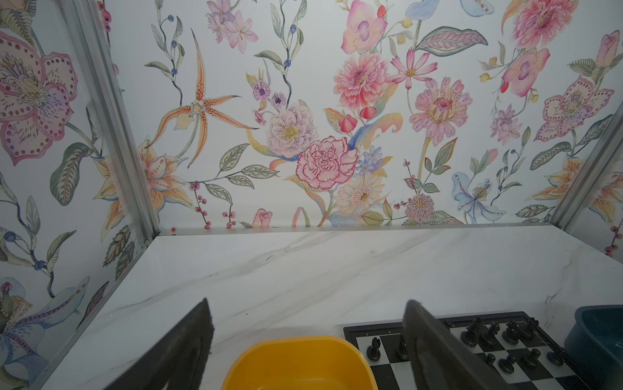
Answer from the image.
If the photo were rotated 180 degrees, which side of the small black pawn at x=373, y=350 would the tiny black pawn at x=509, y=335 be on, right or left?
Left
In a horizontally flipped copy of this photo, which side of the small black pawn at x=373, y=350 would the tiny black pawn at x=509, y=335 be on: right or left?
Left
